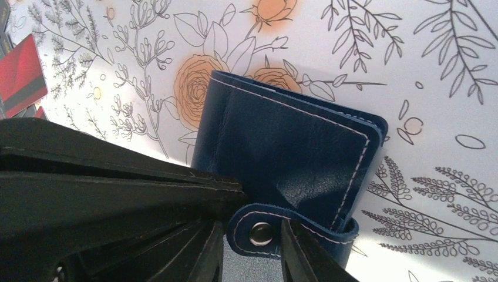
Hand placement for shoving the red card at column 23, row 87 toward the gripper: right or left side of it, from the camera's view?
Answer: left
Would packing the red card at column 23, row 87 away shrink the tally of items left of the gripper in the camera's view?
Answer: yes
